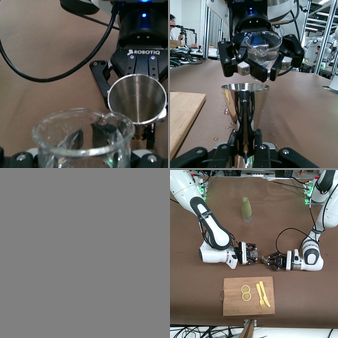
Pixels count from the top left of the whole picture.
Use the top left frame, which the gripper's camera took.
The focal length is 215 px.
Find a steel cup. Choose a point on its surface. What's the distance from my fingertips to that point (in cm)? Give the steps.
Where the fingertips would meet: at (93, 138), depth: about 16.4 cm
Steel cup: at (139, 99), depth: about 18.8 cm
Ahead = object depth - fingertip depth = 18.8 - 16.4 = 2.4 cm
Right of the fingertips: about 3.8 cm
Down from the fingertips: about -2.6 cm
Straight-line distance = sqrt(ahead^2 + right^2 + down^2) = sqrt(2.4^2 + 3.8^2 + (-2.6)^2) = 5.2 cm
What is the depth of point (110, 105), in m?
0.183
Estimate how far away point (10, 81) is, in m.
0.486
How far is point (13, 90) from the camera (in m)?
0.455
